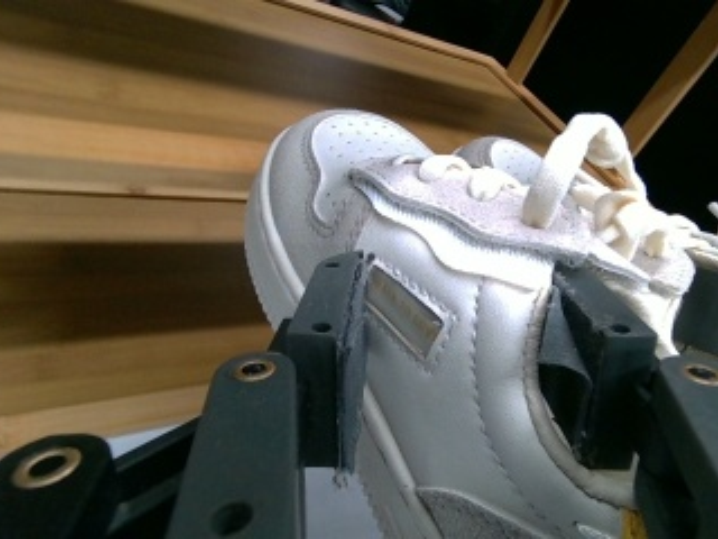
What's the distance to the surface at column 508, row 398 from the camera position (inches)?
3.2 inches
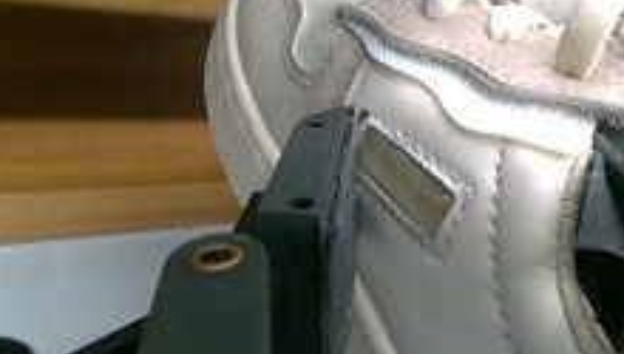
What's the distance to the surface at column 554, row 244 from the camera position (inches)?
3.3 inches
